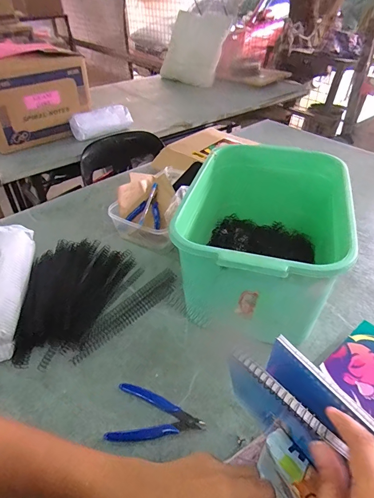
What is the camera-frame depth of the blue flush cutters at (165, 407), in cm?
43.4
